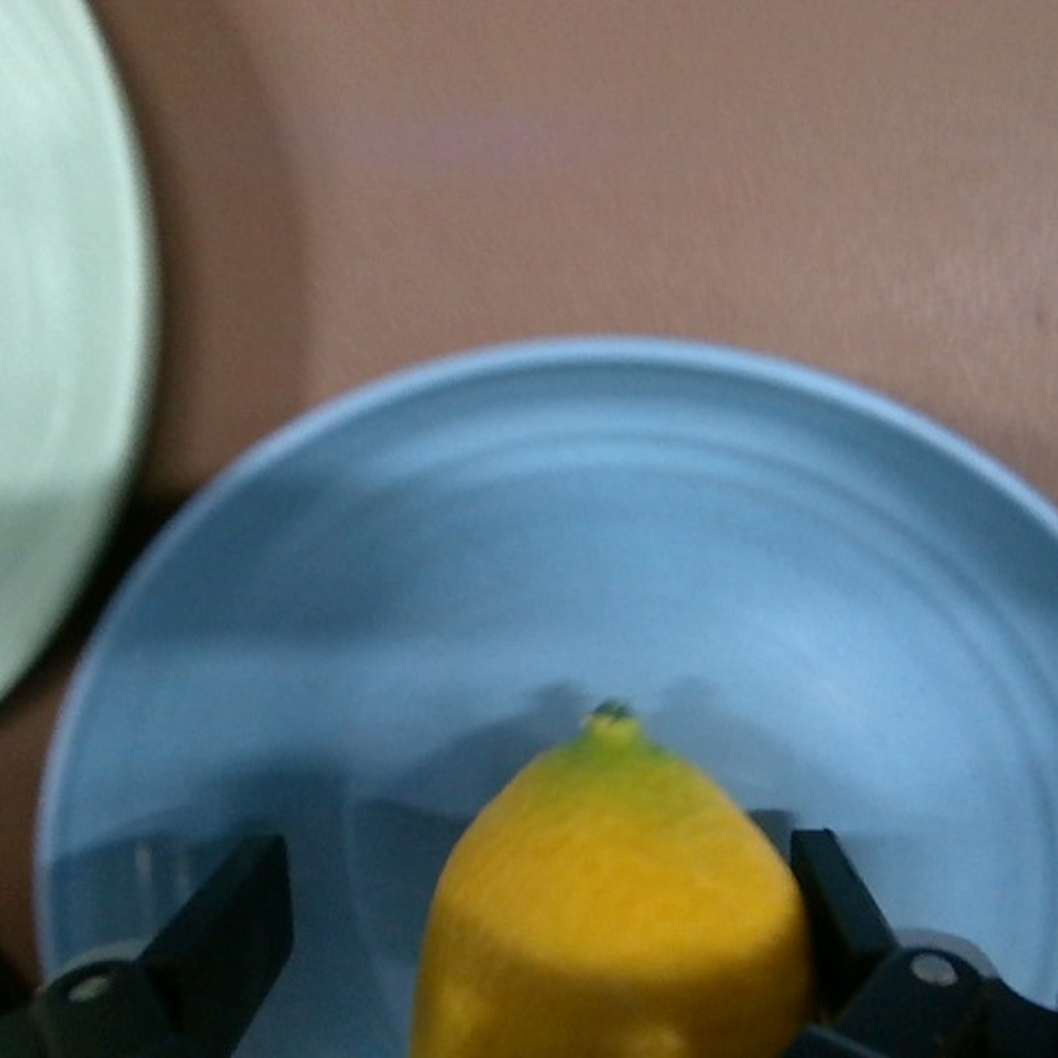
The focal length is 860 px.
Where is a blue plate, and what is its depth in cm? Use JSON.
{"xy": [508, 538], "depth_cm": 14.8}
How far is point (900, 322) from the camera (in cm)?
14.6
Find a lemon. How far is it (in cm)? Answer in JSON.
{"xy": [620, 913], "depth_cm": 11.1}
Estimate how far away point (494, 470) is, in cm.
14.4
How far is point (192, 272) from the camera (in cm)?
15.9
